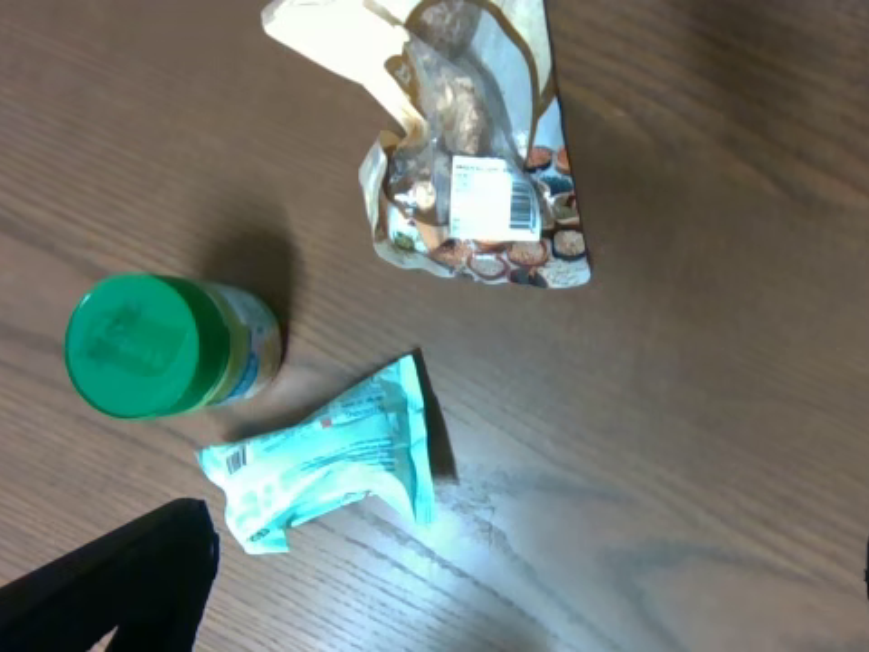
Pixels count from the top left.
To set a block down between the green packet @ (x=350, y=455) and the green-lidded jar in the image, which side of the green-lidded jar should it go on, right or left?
right
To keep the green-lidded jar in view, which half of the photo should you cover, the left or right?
right
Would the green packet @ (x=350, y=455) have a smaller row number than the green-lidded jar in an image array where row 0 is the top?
no
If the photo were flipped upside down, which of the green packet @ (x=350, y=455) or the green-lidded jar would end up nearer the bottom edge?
the green-lidded jar
